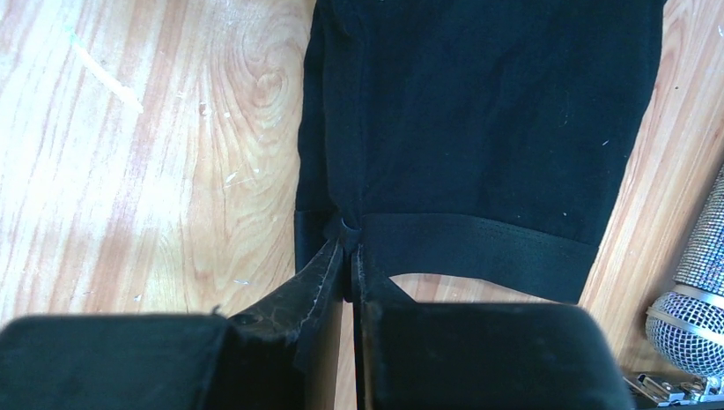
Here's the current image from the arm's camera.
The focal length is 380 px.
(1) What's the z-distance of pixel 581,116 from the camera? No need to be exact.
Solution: Close to 185mm.
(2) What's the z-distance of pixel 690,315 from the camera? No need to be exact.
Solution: Close to 221mm.
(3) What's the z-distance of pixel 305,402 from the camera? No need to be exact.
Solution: Close to 70mm.
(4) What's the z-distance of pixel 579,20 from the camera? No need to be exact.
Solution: Close to 178mm.
